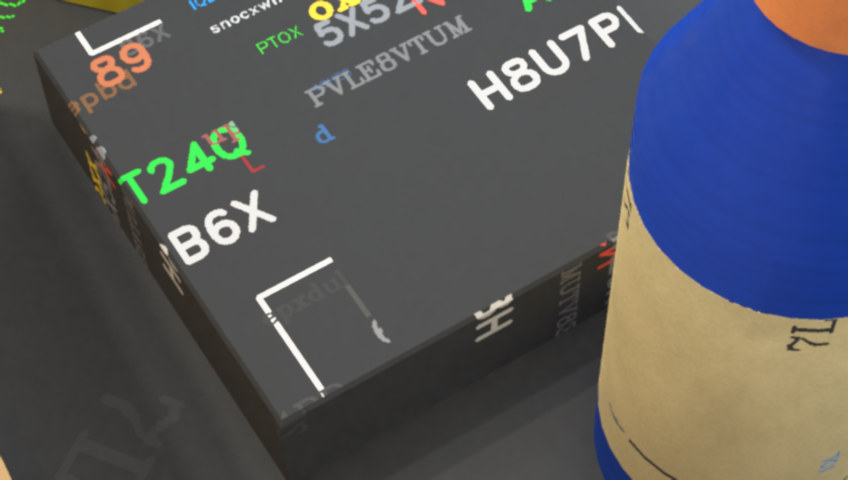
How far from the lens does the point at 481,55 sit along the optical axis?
1.354ft

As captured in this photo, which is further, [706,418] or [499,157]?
[499,157]

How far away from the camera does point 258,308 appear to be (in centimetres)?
37.9

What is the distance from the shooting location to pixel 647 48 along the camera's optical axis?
41.3cm

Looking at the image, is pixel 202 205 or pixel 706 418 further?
pixel 202 205

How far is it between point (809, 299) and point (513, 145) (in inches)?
4.52

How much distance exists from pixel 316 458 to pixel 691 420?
0.083 metres

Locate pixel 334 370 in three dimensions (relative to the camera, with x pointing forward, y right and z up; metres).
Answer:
(0.371, -0.017, -0.025)

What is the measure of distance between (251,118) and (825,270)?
152mm

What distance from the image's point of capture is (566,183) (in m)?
0.394

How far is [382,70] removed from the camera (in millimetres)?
411

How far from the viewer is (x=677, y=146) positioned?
0.960ft

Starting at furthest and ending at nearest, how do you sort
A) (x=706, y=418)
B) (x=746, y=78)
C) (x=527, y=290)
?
(x=527, y=290) → (x=706, y=418) → (x=746, y=78)

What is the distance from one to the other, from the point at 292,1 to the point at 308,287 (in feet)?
0.238

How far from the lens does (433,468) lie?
1.277 ft

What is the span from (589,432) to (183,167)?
0.321ft

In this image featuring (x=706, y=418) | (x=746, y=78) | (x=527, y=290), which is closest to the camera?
(x=746, y=78)

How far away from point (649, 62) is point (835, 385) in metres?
0.062

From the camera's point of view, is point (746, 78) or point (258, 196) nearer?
point (746, 78)

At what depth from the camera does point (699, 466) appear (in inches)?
13.72

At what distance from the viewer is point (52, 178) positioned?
1.407 ft

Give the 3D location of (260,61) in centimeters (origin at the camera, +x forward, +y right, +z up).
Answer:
(41.2, -3.4, 3.8)

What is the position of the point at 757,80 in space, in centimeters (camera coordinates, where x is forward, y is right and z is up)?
(27.8, 4.7, 2.3)
